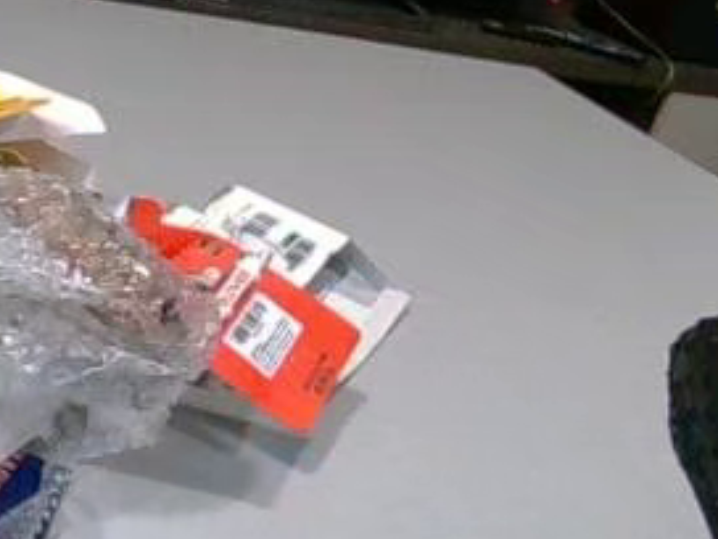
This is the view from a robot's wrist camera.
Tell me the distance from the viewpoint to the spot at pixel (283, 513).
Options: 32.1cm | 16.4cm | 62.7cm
32.1cm
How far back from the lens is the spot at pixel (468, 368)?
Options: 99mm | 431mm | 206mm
431mm
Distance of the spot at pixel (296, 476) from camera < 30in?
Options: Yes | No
Yes
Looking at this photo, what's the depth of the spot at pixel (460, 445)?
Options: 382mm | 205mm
382mm
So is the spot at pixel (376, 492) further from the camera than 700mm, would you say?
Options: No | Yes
No
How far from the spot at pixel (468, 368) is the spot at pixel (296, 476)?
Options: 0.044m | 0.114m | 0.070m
0.114m
